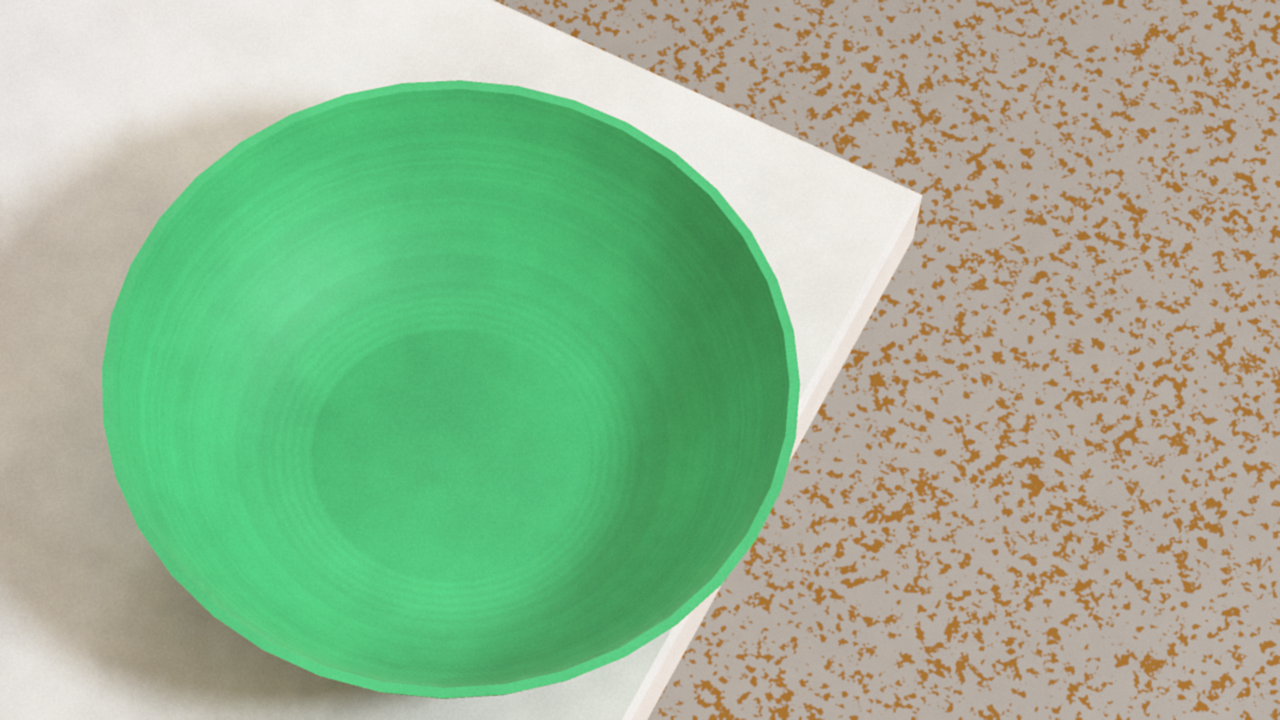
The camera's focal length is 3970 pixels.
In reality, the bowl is 7.6 inches wide.
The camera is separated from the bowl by 45.5 inches.
